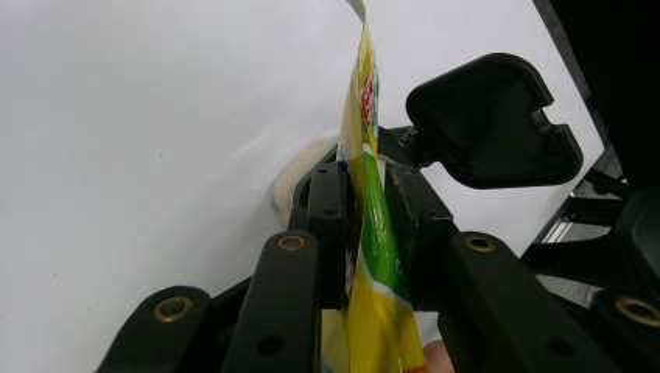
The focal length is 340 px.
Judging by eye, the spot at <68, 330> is 0.211 meters from the camera.
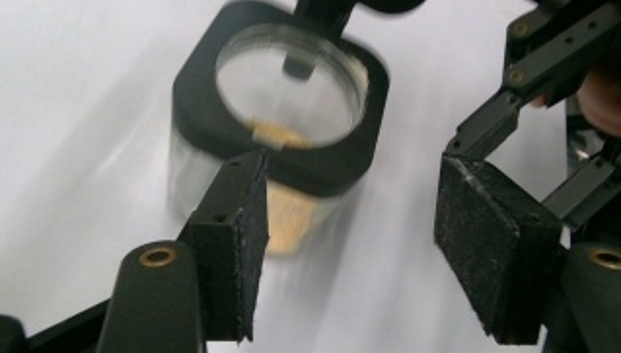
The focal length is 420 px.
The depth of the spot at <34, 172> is 0.192 meters.
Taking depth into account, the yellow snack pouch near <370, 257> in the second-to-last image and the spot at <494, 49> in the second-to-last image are 0.336 meters apart.
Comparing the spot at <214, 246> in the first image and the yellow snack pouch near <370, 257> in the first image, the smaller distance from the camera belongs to the yellow snack pouch near <370, 257> in the first image.
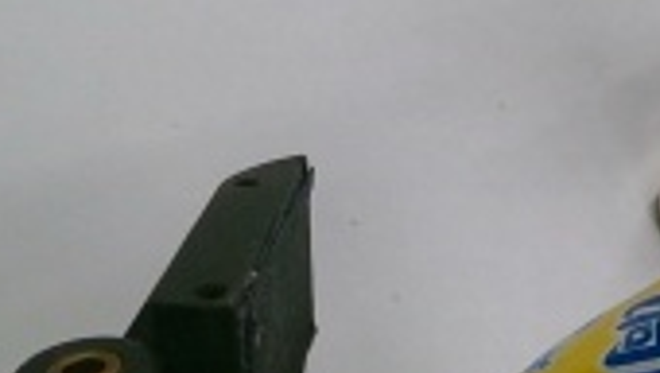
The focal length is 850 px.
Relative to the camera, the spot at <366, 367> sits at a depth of 0.261 meters.
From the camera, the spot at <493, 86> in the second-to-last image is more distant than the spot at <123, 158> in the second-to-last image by 0.121 meters.
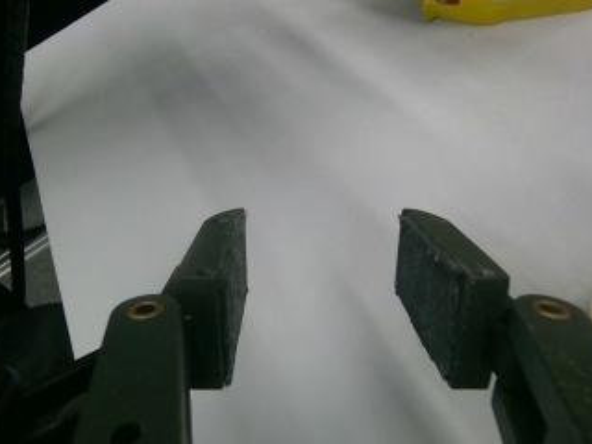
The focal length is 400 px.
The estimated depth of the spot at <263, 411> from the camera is 0.149 meters.
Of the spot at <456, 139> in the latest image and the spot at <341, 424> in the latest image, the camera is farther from the spot at <456, 139> in the latest image.
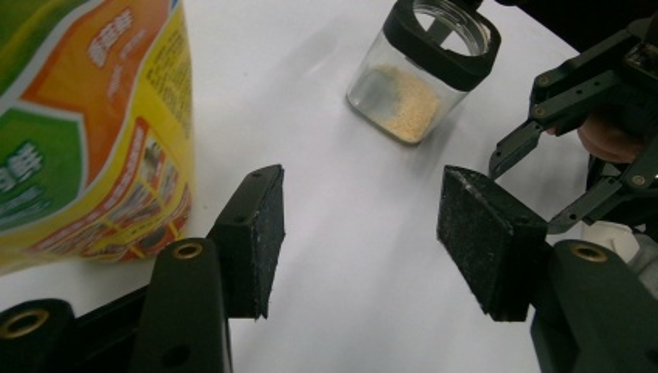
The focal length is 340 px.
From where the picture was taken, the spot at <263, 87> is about 0.247 meters away.
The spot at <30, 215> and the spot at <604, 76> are 0.265 meters apart.
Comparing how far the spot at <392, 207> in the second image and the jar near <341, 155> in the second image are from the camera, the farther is the spot at <392, 207> in the second image.
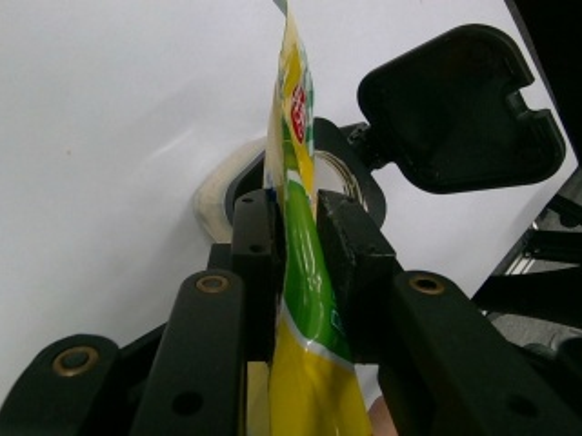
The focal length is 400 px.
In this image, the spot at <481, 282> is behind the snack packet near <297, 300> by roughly 0.304 meters.
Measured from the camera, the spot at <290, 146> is 0.098 meters away.
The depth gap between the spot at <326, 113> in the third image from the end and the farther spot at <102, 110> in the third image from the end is 0.068 meters.
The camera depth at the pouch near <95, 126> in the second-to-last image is 0.082 meters.
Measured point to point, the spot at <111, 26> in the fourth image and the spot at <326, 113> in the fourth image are 0.245 meters apart.
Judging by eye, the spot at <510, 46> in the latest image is 0.143 meters from the camera.
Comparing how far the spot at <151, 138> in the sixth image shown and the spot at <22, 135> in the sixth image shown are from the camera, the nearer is the spot at <22, 135> in the sixth image shown.
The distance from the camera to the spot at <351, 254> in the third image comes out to 0.281 meters.
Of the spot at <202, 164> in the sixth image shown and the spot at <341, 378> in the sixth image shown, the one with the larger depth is the spot at <202, 164> in the sixth image shown.
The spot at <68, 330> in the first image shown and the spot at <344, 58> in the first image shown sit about 0.273 meters from each other.
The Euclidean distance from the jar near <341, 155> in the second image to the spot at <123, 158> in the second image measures 0.120 meters.
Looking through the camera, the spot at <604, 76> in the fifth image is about 0.193 meters away.
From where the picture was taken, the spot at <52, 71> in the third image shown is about 0.274 meters away.
